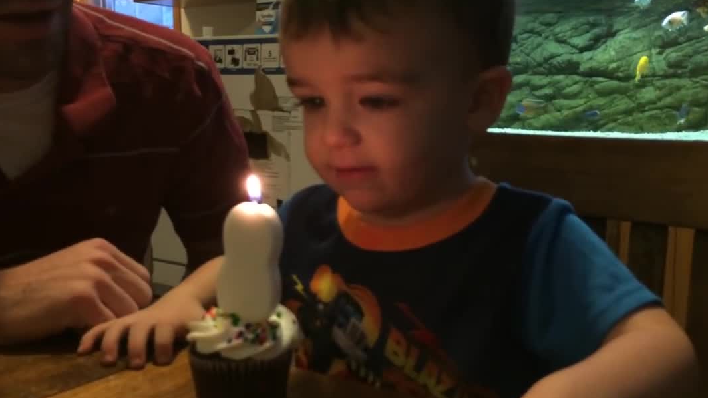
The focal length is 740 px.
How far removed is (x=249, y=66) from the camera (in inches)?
120

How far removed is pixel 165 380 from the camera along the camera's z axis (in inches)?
26.4

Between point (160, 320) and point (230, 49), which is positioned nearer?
point (160, 320)

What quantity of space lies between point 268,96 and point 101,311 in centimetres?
225

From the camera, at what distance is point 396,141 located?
65 cm

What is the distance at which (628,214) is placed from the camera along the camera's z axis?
92 cm

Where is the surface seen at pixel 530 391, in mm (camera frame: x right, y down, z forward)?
(120, 131, 505)

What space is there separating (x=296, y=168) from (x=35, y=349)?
220cm

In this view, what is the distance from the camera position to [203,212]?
3.77 ft

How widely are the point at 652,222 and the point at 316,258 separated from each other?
42 cm

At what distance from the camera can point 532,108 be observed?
3417mm

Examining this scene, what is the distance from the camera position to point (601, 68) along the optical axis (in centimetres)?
328

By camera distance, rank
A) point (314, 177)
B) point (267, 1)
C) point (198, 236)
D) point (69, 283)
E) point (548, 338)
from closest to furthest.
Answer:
point (548, 338)
point (69, 283)
point (198, 236)
point (314, 177)
point (267, 1)

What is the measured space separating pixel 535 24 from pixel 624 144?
2.58 meters

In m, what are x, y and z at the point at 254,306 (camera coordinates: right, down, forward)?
(-0.07, 0.08, 0.55)

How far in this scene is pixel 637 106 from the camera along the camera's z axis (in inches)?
128

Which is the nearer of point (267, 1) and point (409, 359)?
point (409, 359)

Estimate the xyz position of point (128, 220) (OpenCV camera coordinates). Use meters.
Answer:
(-0.34, 0.03, 1.13)

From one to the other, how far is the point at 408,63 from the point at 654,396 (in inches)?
13.0

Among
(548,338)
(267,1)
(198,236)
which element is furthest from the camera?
(267,1)

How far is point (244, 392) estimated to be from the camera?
1.80 ft

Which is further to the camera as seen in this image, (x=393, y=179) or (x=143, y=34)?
(x=143, y=34)

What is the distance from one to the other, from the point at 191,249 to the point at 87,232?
6.1 inches
